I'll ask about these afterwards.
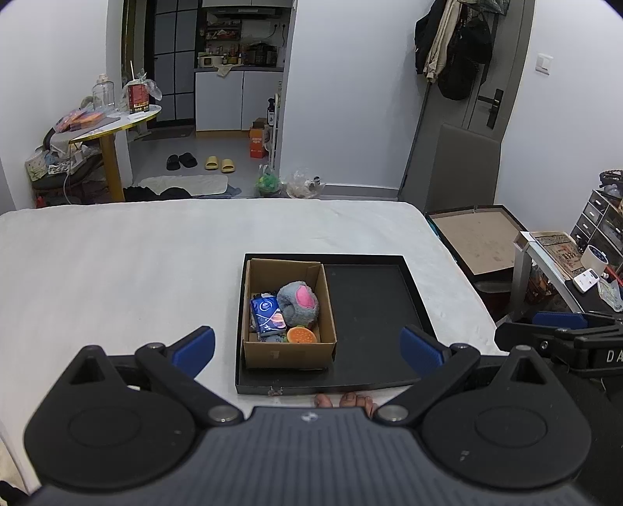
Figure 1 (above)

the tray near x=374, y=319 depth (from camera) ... 0.566 m
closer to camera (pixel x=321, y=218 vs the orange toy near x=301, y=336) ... the orange toy near x=301, y=336
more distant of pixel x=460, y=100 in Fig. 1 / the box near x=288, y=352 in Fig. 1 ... pixel x=460, y=100 in Fig. 1
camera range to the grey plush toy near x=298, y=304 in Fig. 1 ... 0.482 m
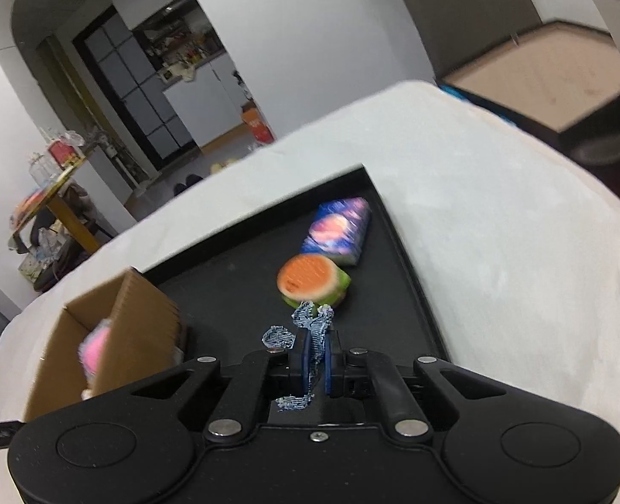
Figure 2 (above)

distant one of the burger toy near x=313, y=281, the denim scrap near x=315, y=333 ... the burger toy
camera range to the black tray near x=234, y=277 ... 0.323 m
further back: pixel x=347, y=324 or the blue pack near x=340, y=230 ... the blue pack near x=340, y=230
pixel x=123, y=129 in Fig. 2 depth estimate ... 2.515 m
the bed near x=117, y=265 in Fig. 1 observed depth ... 0.598 m
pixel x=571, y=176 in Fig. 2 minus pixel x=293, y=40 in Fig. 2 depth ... -0.926 m
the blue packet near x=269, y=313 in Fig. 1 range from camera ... 0.483 m
